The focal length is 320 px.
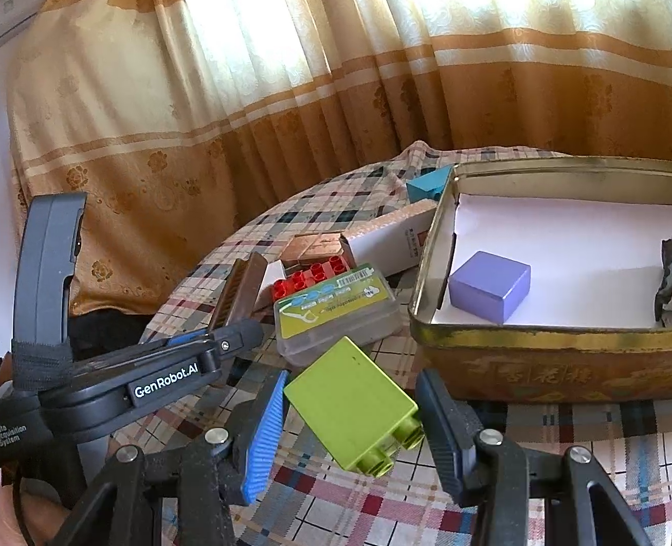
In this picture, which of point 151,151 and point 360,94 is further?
point 151,151

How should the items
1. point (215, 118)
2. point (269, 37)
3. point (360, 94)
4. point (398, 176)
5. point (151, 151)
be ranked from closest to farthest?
point (398, 176) < point (360, 94) < point (269, 37) < point (151, 151) < point (215, 118)

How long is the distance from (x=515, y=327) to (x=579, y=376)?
1.60 inches

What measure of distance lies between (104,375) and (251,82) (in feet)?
3.687

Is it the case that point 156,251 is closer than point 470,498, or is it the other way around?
point 470,498

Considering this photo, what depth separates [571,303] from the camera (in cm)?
14.5

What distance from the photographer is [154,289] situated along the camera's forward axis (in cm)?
100.2

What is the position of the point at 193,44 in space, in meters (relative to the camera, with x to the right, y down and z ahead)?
(-0.604, -0.964, 0.970)

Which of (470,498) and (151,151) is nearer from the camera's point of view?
(470,498)

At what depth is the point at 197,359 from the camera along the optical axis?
0.119 meters

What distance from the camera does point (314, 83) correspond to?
2.401 ft

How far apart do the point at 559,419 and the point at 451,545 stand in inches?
2.96

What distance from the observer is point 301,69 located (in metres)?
0.752

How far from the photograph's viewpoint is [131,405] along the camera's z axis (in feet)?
0.296

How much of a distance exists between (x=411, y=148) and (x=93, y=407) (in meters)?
0.446

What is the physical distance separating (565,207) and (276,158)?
1035mm

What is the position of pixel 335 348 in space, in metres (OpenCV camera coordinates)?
(0.000, 0.027, 0.110)

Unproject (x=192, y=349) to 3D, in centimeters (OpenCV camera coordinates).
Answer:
(-5.9, 3.0, 11.8)

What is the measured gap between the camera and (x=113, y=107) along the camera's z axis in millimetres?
780

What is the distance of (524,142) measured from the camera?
1.582 feet

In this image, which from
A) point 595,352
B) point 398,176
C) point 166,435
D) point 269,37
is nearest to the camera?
point 595,352

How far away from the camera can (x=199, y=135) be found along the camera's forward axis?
3.665 ft

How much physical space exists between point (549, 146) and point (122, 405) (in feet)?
2.142
